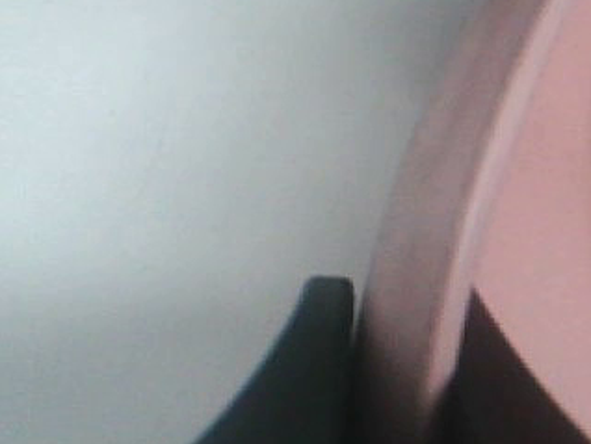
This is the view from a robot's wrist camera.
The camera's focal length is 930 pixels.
- depth diff the spot at (355, 28) - the spot at (547, 405): 14cm
- depth diff the spot at (526, 324) - the spot at (487, 355): 4cm
- depth diff the spot at (121, 140) - the spot at (227, 439): 12cm
- the spot at (500, 381) depth estimate: 9cm
- Distance (the spot at (121, 140), the spot at (500, 381)): 13cm
